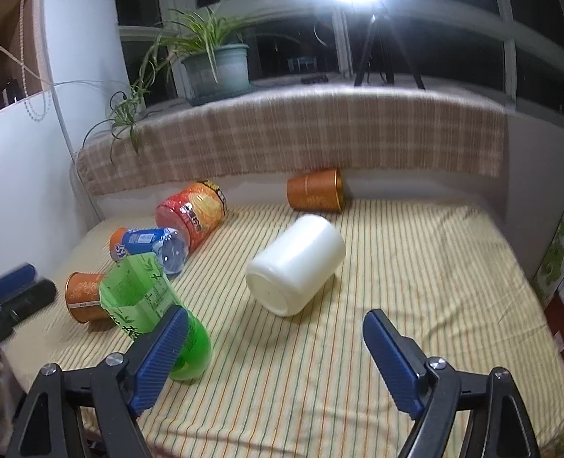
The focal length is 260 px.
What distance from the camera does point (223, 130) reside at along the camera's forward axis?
1.342 ft

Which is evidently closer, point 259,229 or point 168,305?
point 168,305

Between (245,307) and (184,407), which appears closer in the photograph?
(184,407)

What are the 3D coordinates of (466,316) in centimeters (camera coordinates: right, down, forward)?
(20.4, 9.4, 21.5)

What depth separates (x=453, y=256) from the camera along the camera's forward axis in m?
0.291

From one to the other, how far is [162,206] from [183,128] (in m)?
0.164

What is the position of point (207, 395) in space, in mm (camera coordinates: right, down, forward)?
(-68, 155, 195)

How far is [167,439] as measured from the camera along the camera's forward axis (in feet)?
0.498

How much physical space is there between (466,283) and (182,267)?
1.269 ft

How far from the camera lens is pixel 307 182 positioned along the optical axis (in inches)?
15.85

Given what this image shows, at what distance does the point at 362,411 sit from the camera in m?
0.167

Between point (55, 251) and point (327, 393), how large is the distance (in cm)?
65.2

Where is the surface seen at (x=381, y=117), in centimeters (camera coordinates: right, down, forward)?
(15.6, -17.5, 35.3)

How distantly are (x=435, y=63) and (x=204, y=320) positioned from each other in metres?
1.302

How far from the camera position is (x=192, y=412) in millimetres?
179

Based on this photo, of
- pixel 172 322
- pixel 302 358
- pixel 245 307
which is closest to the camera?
pixel 172 322

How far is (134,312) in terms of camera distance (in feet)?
0.481

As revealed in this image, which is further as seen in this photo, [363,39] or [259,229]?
[363,39]

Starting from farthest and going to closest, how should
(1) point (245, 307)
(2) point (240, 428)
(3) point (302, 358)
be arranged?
(1) point (245, 307), (3) point (302, 358), (2) point (240, 428)

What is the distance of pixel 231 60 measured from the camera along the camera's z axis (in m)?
0.435

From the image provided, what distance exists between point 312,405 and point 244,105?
41.4 cm

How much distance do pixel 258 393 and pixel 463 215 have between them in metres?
0.397

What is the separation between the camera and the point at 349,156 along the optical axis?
40.2 cm
